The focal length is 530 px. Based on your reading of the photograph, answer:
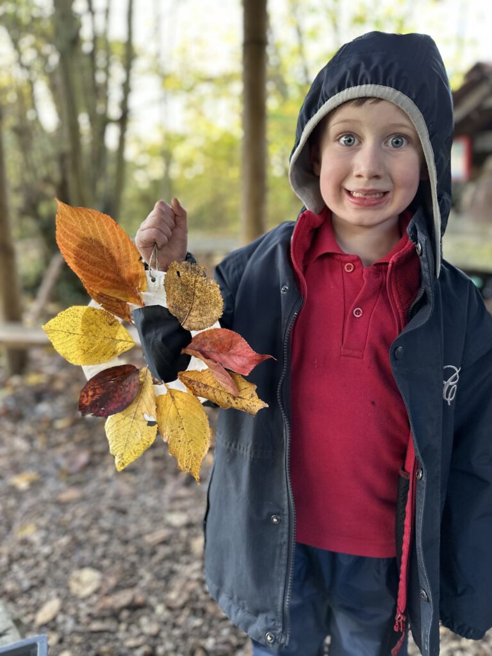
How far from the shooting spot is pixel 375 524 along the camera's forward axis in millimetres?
1236

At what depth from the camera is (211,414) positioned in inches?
133

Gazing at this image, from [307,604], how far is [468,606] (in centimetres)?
38

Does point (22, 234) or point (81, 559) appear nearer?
point (81, 559)

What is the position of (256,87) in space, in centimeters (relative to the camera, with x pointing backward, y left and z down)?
(-278, -6, -127)

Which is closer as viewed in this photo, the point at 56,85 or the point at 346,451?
the point at 346,451

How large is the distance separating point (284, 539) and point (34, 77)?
17.1 feet

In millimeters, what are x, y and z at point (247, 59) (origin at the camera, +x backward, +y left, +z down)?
(-2725, -8, -1393)

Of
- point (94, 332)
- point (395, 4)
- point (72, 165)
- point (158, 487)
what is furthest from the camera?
point (395, 4)

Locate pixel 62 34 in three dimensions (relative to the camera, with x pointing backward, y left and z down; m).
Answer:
(-3.90, 1.36, -2.18)

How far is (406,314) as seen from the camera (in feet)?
3.71

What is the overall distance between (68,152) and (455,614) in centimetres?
405

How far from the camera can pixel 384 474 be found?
1.21 metres

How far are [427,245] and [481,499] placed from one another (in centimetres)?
59

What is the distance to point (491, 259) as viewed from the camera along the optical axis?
531 cm

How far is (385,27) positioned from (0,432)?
613 centimetres

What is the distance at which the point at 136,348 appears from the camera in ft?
12.7

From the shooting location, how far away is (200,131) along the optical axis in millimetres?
8188

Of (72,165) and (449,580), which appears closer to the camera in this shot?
(449,580)

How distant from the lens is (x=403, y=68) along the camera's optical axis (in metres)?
1.00

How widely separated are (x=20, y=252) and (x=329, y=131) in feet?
19.6

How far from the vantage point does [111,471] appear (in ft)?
9.33

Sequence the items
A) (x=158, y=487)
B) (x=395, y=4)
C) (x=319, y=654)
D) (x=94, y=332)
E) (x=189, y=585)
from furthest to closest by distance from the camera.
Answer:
1. (x=395, y=4)
2. (x=158, y=487)
3. (x=189, y=585)
4. (x=319, y=654)
5. (x=94, y=332)
